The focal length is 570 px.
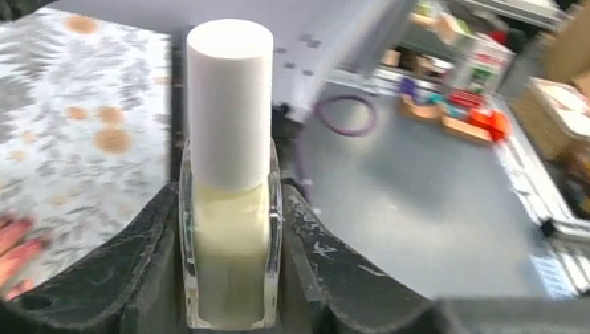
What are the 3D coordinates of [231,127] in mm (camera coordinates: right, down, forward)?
(-12, -7, 103)

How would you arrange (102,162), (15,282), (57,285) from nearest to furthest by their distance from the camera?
(57,285) → (15,282) → (102,162)

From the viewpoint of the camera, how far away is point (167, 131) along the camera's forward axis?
0.68 meters

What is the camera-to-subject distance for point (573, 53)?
10.275 ft

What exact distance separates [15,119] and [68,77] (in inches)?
3.91

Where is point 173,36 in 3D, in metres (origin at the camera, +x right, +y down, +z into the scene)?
(-0.182, -0.194, 0.823)

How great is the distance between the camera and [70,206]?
1.818ft

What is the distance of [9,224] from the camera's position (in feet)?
1.64

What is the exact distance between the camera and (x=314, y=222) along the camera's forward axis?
4.73 inches

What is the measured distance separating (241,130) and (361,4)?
438 millimetres

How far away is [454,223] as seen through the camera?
0.78 metres

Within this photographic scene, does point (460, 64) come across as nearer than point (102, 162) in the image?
No

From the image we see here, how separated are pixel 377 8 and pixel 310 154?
0.888 ft

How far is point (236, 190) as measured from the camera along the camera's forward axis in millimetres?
111

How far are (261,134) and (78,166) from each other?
1.740 ft

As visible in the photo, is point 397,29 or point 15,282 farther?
point 397,29

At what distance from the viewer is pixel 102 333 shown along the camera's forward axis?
0.06 metres

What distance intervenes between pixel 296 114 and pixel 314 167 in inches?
8.64

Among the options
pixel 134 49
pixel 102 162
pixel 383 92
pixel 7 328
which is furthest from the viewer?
pixel 383 92

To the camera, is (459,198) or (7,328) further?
(459,198)

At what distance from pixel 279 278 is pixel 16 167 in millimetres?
516

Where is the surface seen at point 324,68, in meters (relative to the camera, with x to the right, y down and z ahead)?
(0.025, -0.090, 0.517)

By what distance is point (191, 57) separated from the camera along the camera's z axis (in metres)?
0.10
